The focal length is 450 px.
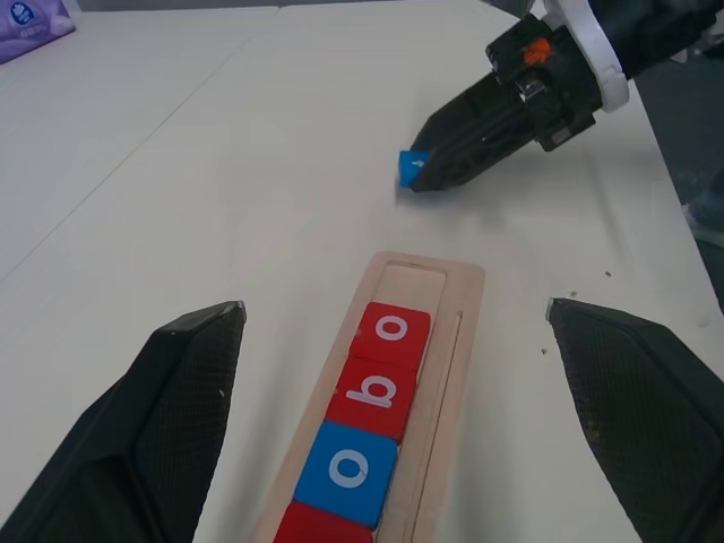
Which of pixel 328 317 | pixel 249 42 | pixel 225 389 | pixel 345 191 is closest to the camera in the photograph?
pixel 225 389

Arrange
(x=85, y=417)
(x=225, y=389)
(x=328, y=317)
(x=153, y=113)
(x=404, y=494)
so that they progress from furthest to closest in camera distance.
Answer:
(x=153, y=113)
(x=328, y=317)
(x=404, y=494)
(x=225, y=389)
(x=85, y=417)

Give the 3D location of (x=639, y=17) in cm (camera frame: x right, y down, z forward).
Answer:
(12.7, -11.8, 20.2)

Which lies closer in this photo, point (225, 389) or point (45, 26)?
point (225, 389)

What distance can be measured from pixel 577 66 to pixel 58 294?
0.300 meters

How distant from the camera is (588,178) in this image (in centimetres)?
28.1

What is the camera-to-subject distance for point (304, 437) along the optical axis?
0.175m

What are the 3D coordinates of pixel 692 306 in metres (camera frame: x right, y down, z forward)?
(0.159, 0.016, 0.212)

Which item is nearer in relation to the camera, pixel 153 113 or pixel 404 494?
pixel 404 494

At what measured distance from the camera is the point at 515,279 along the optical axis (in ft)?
0.752

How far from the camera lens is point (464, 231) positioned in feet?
0.837

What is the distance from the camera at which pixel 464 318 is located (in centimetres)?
20.5

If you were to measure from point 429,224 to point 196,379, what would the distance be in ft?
0.669

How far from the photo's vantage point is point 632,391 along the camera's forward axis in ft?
0.239

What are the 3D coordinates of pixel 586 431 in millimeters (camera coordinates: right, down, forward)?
(44, 31, 88)

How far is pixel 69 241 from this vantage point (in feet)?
0.937

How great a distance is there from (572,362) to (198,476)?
76 mm

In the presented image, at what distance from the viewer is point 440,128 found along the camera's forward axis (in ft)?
0.846

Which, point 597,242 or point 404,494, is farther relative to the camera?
point 597,242

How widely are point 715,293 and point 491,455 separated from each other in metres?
0.145

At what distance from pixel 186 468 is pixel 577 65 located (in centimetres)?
23.0

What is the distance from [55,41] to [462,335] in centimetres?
72.6

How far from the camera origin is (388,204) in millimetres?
278
